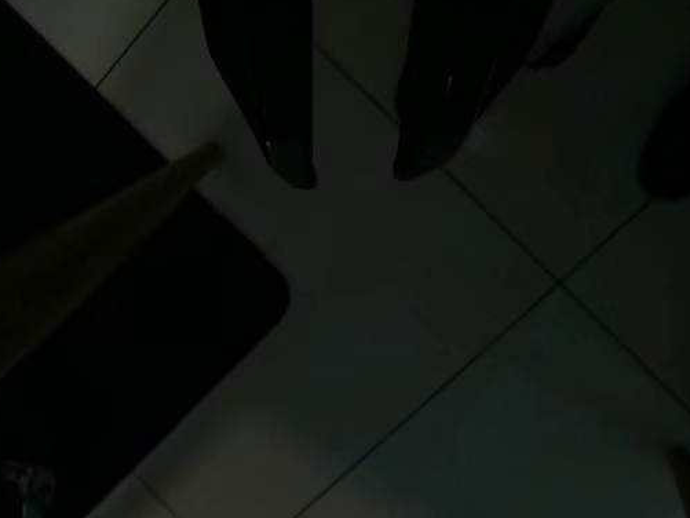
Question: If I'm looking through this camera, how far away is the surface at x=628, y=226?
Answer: I'd estimate 26.4 in.

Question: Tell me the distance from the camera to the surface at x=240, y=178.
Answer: Depth: 28.6 in.

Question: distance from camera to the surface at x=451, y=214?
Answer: Around 27.4 in.

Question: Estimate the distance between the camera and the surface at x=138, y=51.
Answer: Estimated at 28.3 in.

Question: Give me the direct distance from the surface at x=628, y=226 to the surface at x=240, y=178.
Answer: 19.2 in

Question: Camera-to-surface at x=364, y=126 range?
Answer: The depth is 27.4 in.

